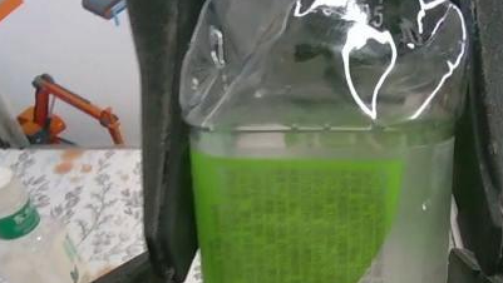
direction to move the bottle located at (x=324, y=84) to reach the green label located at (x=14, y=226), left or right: left
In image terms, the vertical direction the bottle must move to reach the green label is down.
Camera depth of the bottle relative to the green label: closer.
